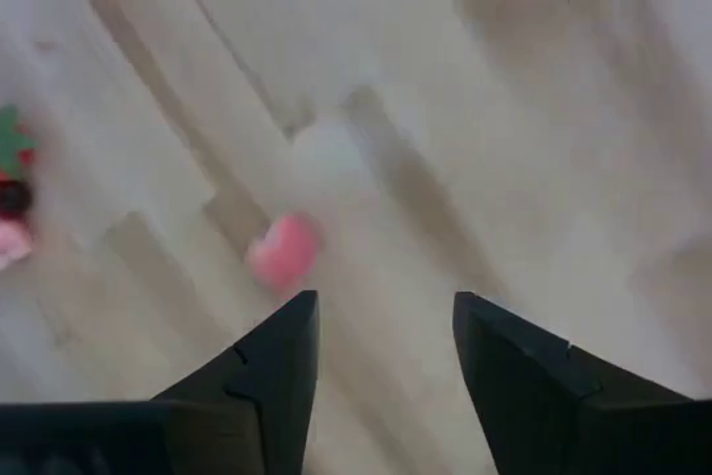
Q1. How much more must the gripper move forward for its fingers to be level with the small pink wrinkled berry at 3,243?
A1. The small pink wrinkled berry at 3,243 is 12.1 centimetres ahead.

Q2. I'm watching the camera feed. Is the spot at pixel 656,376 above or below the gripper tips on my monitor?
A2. The spot at pixel 656,376 appears below the gripper tips in the shot.

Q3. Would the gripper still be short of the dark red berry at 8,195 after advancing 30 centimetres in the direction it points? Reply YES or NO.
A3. NO

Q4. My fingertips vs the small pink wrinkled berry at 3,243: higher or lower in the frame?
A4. The fingertips are lower in the frame.

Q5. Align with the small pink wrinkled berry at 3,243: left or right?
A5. Left, as far as I can tell.

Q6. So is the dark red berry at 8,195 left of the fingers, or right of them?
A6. The dark red berry at 8,195? left.

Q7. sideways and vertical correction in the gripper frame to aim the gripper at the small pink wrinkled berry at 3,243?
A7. The sideways and vertical offset from the gripper's axis to the small pink wrinkled berry at 3,243 is 20.5 centimetres left and 2.9 centimetres down.

